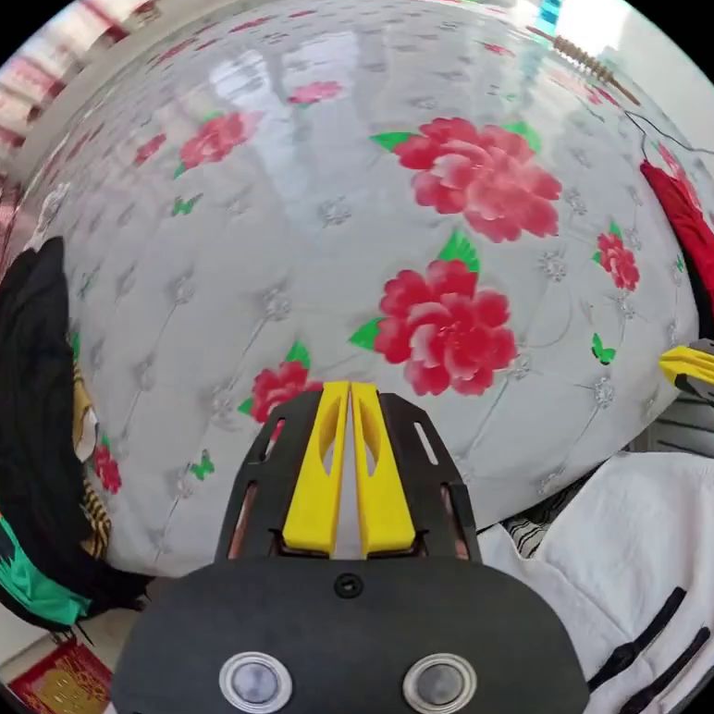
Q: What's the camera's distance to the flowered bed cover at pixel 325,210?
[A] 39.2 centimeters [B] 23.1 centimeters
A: B
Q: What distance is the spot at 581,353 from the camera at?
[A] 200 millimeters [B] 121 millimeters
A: A
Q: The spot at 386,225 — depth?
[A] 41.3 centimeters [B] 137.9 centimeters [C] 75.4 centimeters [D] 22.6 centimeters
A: D
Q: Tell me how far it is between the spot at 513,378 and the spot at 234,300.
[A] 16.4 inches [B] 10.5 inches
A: B
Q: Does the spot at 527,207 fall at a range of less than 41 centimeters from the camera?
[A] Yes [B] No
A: A
